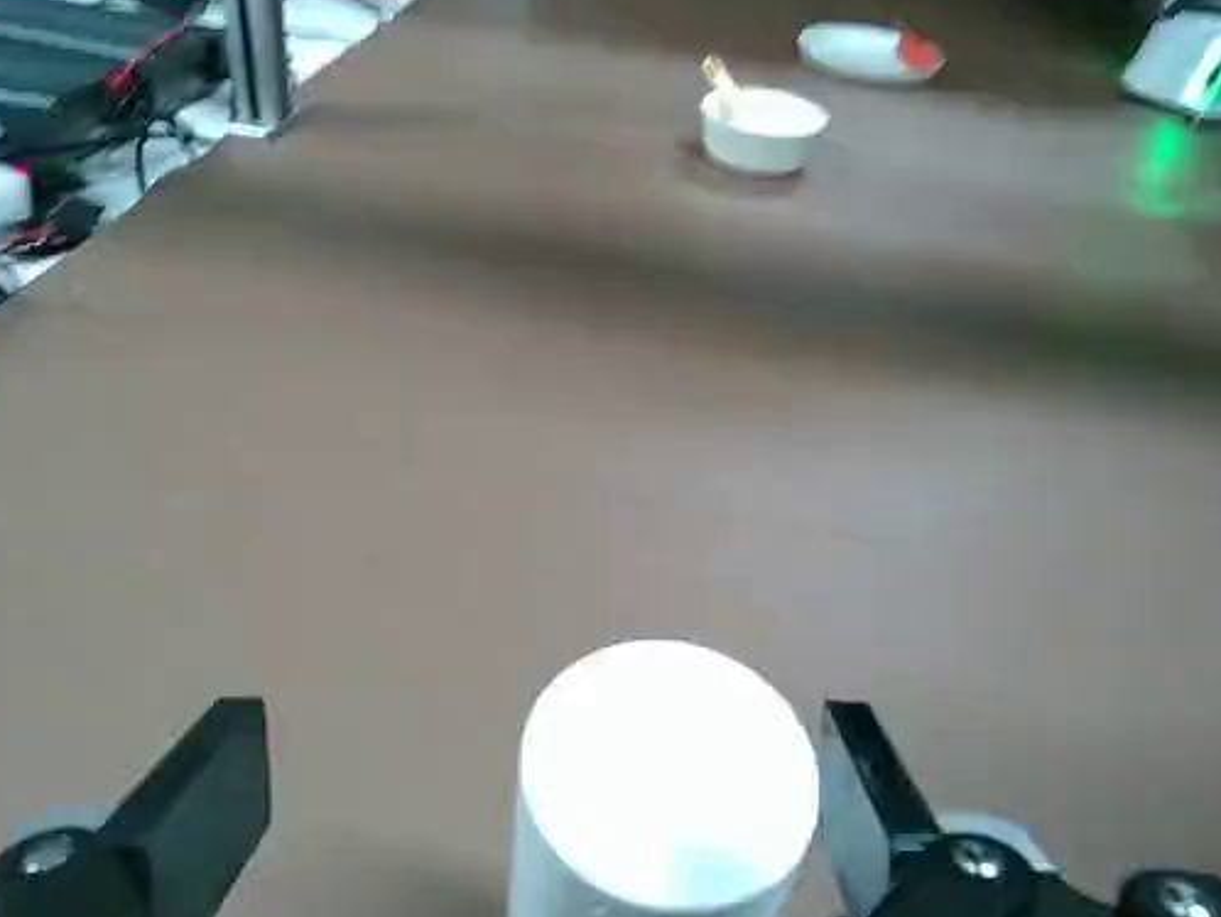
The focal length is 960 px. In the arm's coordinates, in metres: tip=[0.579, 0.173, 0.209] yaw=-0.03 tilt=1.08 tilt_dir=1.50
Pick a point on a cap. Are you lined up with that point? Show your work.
Cap: at (668, 785)
Where the gripper would land if it went straight down: (544, 812)
Offset right in the picture ≈ 0.023 m
Offset up in the picture ≈ 0.007 m
Picture right, in the arm's axes = (cos(yaw), sin(yaw)) = (cos(-0.03), sin(-0.03)) = (1.000, -0.030)
Picture up, in the arm's axes = (-sin(yaw), cos(yaw)) = (0.030, 1.000)
Move = offset right × picture right + offset up × picture up = 0.023 × (1.000, -0.030) + 0.007 × (0.030, 1.000) = (0.023, 0.006) m
Target = tip + move = (0.579, 0.173) + (0.023, 0.006) = (0.602, 0.179) m
Distance to move = √(0.023² + 0.006²) = 0.024 m
Lined up (within 0.02 m)? 0.024 ≥ 0.02, so no
